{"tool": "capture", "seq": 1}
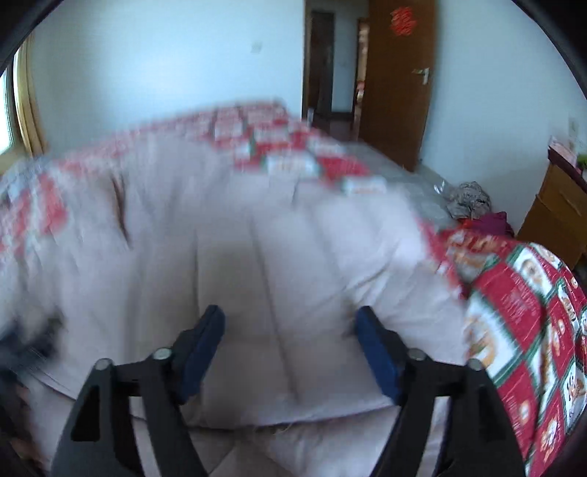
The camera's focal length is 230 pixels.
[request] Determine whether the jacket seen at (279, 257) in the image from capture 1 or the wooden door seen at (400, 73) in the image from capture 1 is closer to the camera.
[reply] the jacket
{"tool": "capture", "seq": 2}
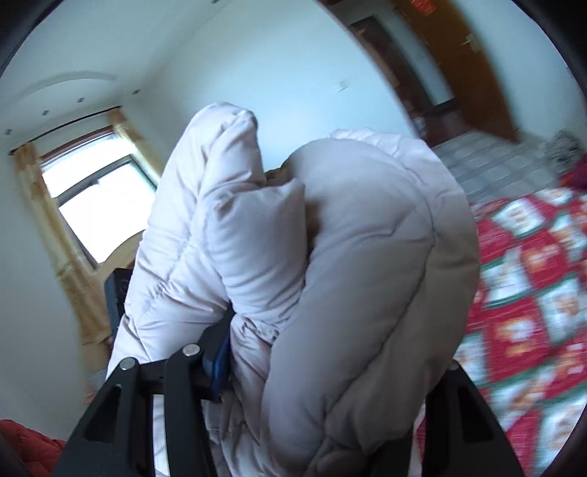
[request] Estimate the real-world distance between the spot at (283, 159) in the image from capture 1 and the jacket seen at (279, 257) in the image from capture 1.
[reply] 231mm
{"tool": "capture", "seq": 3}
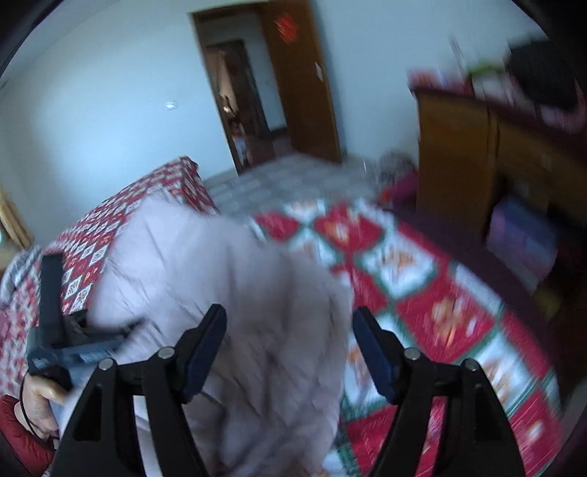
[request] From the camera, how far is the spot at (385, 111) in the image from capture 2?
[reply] 1771mm
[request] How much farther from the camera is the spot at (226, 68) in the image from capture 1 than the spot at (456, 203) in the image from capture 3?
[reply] 656mm
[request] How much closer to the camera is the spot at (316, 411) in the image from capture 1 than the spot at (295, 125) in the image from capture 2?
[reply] 1977mm
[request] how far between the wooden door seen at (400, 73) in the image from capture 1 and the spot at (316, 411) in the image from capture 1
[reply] 2318mm
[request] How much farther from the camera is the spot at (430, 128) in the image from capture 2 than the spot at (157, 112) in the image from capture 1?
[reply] 751mm
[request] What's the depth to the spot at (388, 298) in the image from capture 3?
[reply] 215mm
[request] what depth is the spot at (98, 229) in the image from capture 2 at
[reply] 1533mm
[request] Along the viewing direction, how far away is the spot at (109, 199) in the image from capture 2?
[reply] 1697mm
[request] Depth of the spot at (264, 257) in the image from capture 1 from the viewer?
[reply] 151mm
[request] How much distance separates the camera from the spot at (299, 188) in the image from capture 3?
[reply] 1760mm
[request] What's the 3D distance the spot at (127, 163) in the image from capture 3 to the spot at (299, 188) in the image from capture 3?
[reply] 1735mm
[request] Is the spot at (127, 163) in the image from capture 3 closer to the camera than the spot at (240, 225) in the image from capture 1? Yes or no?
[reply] no
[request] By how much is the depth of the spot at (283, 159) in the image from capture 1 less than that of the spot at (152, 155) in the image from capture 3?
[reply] 1470mm
